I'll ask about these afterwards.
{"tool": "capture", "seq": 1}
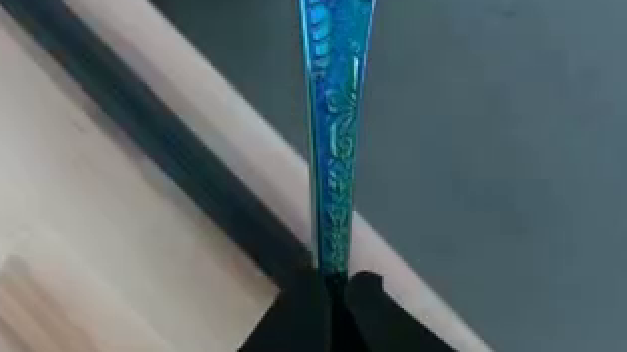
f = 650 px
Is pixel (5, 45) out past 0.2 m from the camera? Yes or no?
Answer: yes
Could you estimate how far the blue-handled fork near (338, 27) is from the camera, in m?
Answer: about 0.11 m
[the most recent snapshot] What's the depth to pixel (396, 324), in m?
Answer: about 0.08 m
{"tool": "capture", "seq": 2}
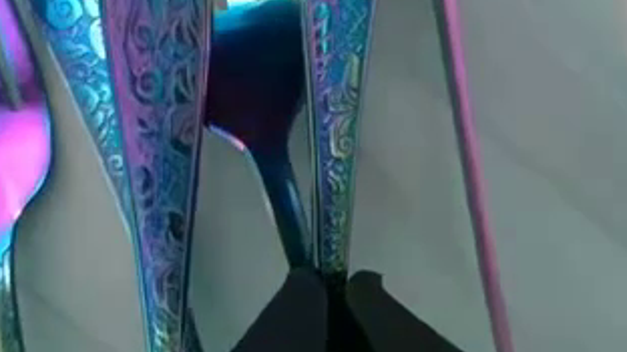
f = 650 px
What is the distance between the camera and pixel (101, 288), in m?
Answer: about 0.12 m
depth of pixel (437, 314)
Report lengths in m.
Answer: about 0.12 m
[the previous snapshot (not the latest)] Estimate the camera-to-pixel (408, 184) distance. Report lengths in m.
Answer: about 1.11 m
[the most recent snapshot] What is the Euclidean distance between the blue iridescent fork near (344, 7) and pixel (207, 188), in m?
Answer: about 0.04 m
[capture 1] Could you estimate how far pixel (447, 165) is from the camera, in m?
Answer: about 1.12 m
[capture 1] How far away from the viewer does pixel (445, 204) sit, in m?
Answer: about 1.11 m
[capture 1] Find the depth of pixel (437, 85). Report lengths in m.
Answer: about 1.13 m
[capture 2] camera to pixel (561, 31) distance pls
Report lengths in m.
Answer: about 0.12 m
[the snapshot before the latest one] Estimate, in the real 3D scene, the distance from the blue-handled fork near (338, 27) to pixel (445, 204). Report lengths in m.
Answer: about 1.03 m
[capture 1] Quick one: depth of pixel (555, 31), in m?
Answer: about 1.16 m
